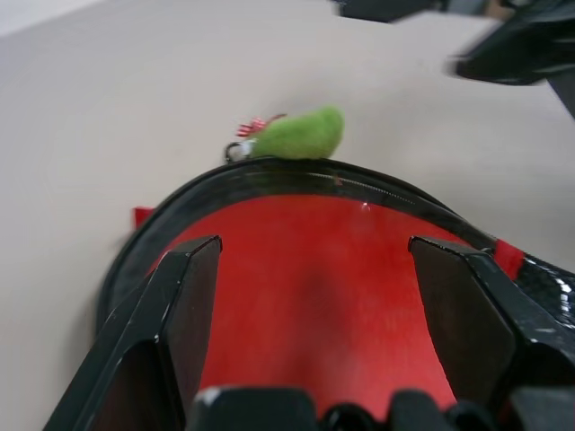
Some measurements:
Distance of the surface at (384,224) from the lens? 19.9 cm
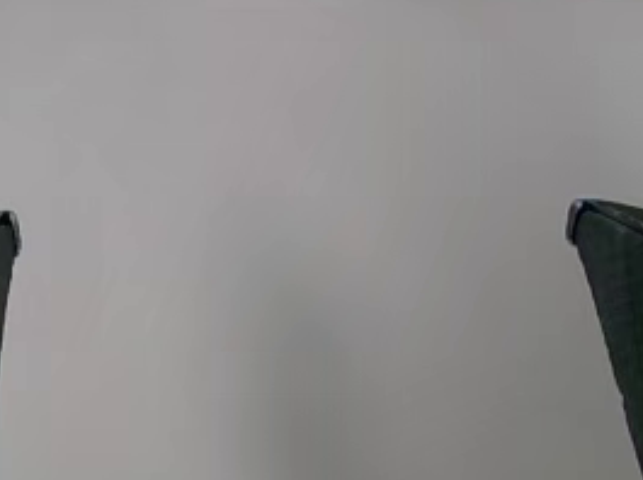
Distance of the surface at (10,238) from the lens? 10.2 cm
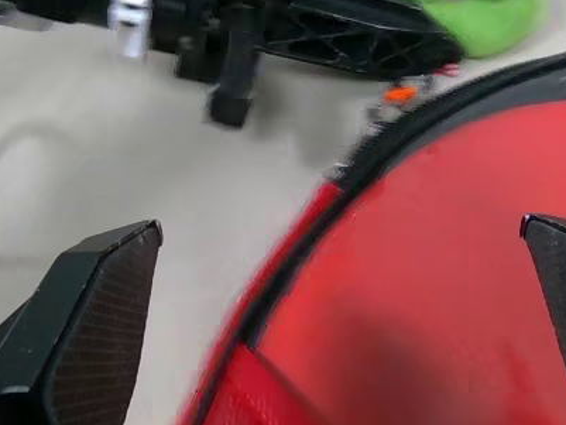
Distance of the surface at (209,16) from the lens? 17.7 cm
